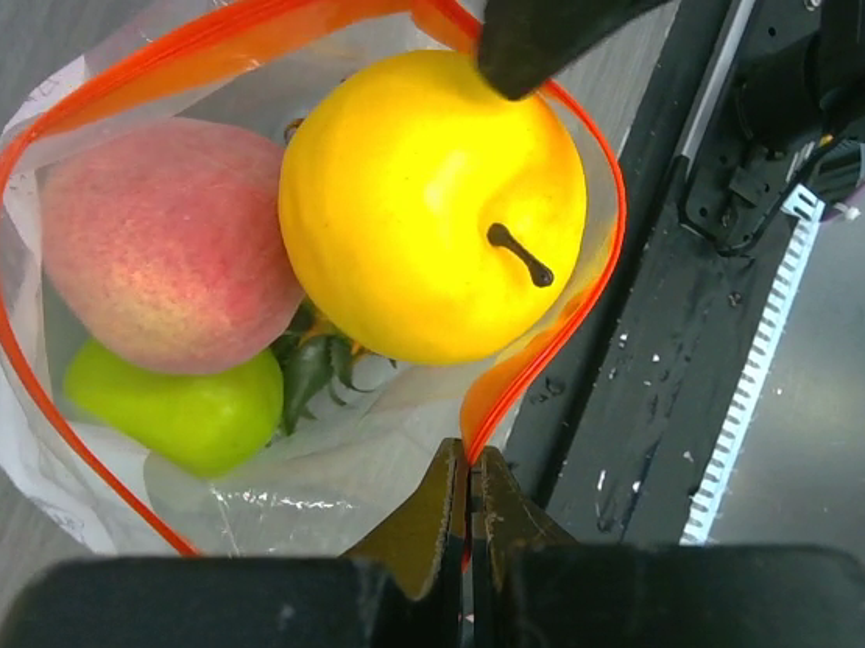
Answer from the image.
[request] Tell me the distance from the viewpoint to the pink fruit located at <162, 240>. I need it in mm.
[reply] 158 millimetres
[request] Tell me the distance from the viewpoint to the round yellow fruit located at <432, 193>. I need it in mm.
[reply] 135 millimetres
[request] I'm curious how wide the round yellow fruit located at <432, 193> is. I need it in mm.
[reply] 73 millimetres
